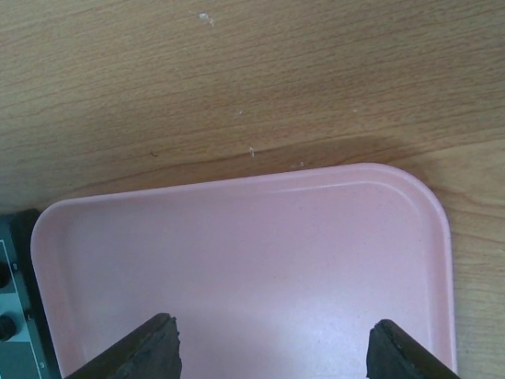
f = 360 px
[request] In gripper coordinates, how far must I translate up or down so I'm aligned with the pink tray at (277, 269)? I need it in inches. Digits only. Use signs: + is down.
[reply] 1.4
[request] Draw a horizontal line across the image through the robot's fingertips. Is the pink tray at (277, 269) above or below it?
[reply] above
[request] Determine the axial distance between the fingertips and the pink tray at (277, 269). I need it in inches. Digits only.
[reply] 3.2
